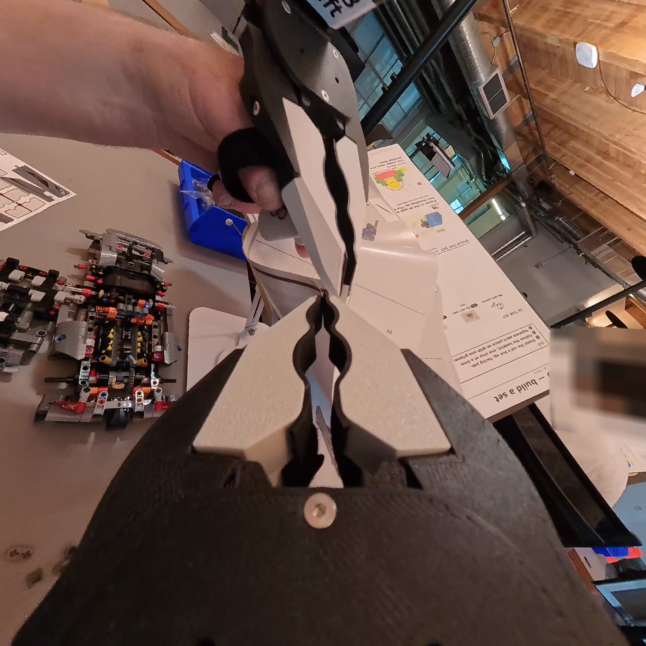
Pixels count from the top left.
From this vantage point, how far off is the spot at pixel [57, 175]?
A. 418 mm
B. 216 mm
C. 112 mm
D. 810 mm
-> A
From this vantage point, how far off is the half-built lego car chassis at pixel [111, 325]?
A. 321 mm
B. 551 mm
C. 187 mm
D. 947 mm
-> A
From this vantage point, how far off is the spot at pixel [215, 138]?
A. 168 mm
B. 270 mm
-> A
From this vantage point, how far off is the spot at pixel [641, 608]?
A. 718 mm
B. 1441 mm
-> A
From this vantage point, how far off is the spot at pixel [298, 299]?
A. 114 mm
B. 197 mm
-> B
